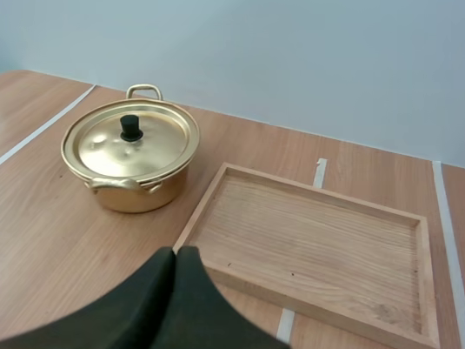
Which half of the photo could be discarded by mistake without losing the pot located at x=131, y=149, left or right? right
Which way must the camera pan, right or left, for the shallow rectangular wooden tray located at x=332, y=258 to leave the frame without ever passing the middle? left
